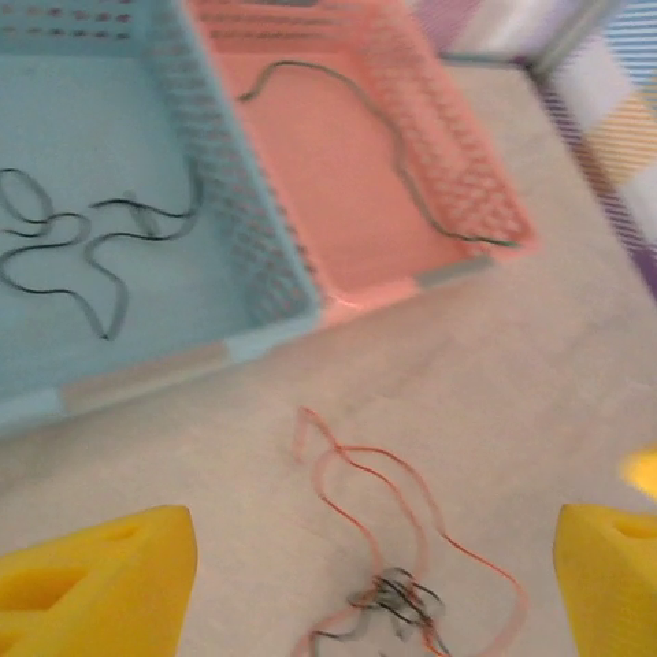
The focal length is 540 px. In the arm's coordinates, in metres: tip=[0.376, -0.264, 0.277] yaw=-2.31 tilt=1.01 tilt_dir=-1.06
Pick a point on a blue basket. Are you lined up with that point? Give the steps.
Blue basket: pixel (93, 96)
Spot straight below the gripper: (161, 585)
Gap right in the picture ≈ -0.104 m
Gap up in the picture ≈ 0.325 m
Picture right, in the arm's axes = (cos(yaw), sin(yaw)) = (cos(-2.31), sin(-2.31)) = (-0.674, -0.739)
Picture up, in the arm's axes = (-sin(yaw), cos(yaw)) = (0.739, -0.674)
Move = gap right × picture right + gap up × picture up = -0.104 × (-0.674, -0.739) + 0.325 × (0.739, -0.674) = (0.310, -0.142) m
Goal = tip + move = (0.376, -0.264) + (0.310, -0.142) = (0.686, -0.406) m
Length of the move = √(0.310² + (-0.142)²) = 0.341 m
Lined up (within 0.02 m)? 0.341 ≥ 0.02, so no
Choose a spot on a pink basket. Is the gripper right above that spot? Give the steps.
Pink basket: pixel (372, 252)
Spot straight below the gripper: (161, 585)
Gap right in the picture ≈ 0.129 m
Gap up in the picture ≈ 0.259 m
Picture right, in the arm's axes = (cos(yaw), sin(yaw)) = (cos(-2.31), sin(-2.31)) = (-0.674, -0.739)
Picture up, in the arm's axes = (-sin(yaw), cos(yaw)) = (0.739, -0.674)
Move = gap right × picture right + gap up × picture up = 0.129 × (-0.674, -0.739) + 0.259 × (0.739, -0.674) = (0.104, -0.270) m
Goal = tip + move = (0.376, -0.264) + (0.104, -0.270) = (0.480, -0.534) m
Length of the move = √(0.104² + (-0.270)²) = 0.289 m
Lined up (within 0.02 m)? 0.289 ≥ 0.02, so no
